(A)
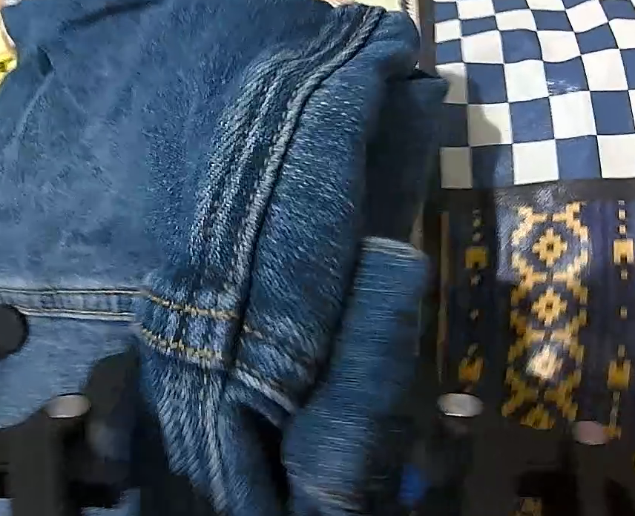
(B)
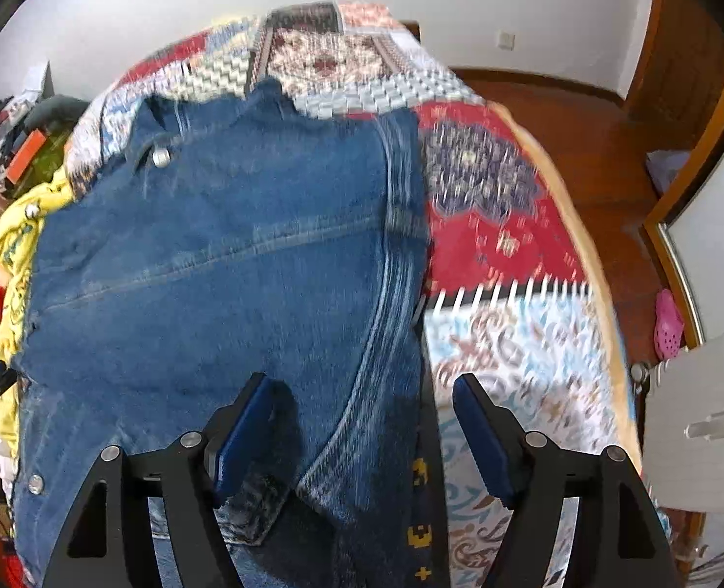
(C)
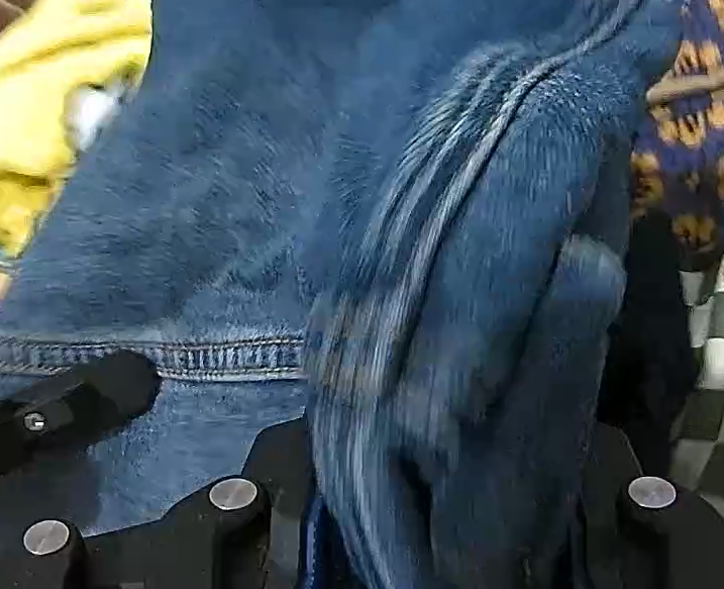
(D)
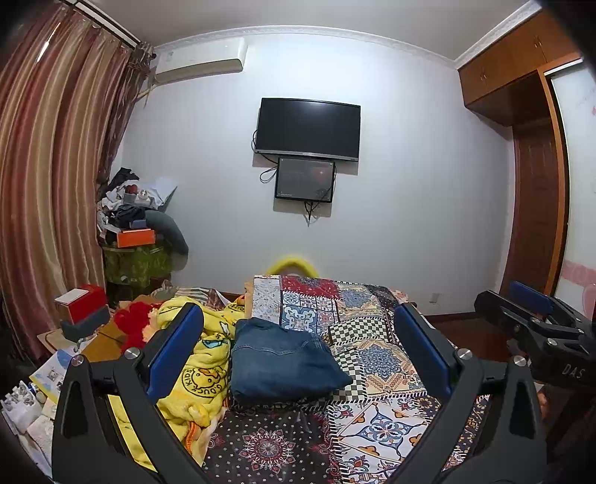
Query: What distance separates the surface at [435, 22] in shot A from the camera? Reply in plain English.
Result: Looks like 0.152 metres.
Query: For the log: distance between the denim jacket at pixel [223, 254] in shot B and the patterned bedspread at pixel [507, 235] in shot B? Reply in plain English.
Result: Straight line: 0.168 metres.
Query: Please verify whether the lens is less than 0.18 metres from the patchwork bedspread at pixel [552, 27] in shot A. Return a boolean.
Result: True
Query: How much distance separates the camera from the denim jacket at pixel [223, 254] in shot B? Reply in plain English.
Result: It's about 0.167 metres away.
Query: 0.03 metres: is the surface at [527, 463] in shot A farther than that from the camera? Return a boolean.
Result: True
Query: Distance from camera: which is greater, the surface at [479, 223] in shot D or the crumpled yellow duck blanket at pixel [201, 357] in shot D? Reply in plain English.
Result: The surface at [479, 223] in shot D is the farther one.
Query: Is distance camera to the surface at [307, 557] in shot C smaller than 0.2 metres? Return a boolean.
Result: True
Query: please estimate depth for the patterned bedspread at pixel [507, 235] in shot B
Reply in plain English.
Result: Depth: 0.159 metres.
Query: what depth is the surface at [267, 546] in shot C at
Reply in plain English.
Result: About 0.077 metres.
